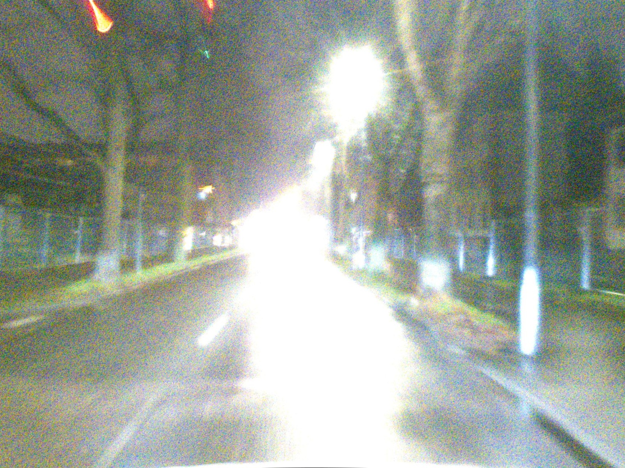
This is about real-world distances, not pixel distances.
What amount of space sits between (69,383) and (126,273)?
611 inches

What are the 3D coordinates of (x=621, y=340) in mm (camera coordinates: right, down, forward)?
(4410, 1447, 9019)

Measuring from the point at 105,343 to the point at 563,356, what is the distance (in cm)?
597

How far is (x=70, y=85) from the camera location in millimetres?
18489

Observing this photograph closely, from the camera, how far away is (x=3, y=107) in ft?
54.8

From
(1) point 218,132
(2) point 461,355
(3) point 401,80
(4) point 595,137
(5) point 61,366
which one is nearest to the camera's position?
(5) point 61,366

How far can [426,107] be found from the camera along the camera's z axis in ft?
45.3

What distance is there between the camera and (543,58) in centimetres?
839

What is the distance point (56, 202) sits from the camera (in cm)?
4774

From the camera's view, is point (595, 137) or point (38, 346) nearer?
point (38, 346)

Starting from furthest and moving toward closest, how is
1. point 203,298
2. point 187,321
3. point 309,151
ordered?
1. point 309,151
2. point 203,298
3. point 187,321

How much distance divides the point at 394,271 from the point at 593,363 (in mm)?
15535

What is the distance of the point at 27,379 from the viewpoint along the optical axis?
21.2 feet

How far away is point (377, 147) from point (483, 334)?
14.6 m

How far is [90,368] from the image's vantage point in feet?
22.9

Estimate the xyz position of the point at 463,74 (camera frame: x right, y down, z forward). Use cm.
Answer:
(326, -329, 1365)

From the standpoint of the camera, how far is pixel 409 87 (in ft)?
45.1

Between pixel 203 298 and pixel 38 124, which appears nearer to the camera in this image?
pixel 203 298

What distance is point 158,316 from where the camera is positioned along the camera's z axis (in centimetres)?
1158

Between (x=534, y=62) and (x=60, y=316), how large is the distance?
9210 mm

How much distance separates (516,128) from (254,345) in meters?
44.6

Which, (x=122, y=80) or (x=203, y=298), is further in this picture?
(x=122, y=80)

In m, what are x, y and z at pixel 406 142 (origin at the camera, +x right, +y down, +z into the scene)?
(3.46, -3.19, 23.13)
